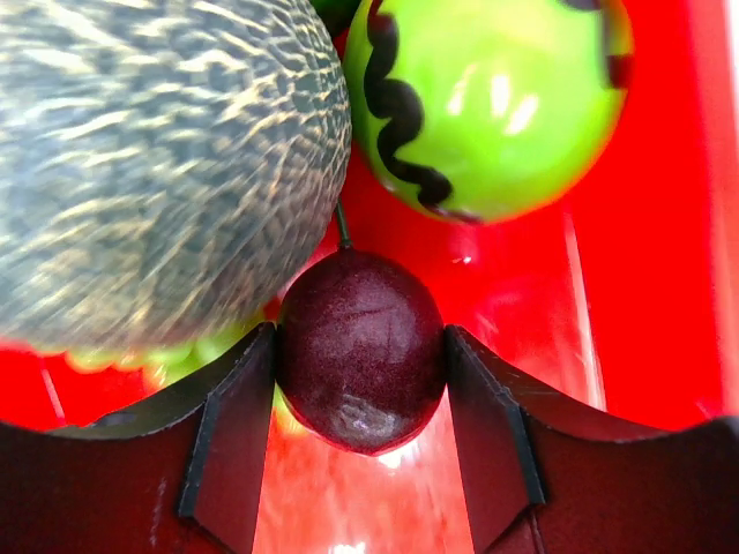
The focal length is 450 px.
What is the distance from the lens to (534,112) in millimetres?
110

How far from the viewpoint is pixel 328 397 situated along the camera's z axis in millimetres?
126

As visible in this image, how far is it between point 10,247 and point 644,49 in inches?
5.94

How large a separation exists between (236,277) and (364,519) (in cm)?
16.9

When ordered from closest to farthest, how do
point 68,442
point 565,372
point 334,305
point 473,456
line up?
point 68,442 → point 473,456 → point 334,305 → point 565,372

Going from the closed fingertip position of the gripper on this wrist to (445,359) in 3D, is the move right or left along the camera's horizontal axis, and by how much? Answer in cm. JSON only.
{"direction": "right", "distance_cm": 2.5}

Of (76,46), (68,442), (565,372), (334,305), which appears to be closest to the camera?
(68,442)

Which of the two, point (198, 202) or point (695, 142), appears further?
point (695, 142)

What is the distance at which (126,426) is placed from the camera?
0.069 metres

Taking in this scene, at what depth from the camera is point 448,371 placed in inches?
5.55

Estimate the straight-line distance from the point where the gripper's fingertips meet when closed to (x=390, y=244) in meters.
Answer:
0.059

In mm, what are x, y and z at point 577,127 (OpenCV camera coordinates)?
(53, -40, 115)

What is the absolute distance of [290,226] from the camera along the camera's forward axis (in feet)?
0.334

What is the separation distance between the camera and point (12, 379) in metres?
0.214

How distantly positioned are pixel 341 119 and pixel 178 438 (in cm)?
7.8

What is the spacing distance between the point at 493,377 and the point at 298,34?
0.276ft

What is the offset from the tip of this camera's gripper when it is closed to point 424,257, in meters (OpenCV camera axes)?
(0.025, -0.029, 0.046)

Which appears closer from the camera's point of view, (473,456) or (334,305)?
(473,456)

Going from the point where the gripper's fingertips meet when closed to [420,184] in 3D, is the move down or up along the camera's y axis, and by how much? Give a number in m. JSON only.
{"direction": "up", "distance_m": 0.046}

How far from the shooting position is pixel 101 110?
6.9 centimetres

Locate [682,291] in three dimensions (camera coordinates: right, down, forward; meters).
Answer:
(0.091, 0.003, 0.130)

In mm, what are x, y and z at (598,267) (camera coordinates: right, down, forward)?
(90, -6, 177)

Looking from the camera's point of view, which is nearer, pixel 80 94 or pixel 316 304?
pixel 80 94

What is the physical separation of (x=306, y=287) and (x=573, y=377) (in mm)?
134

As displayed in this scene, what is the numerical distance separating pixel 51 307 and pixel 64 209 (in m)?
0.021

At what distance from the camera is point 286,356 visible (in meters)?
0.134

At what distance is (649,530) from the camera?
0.048 meters
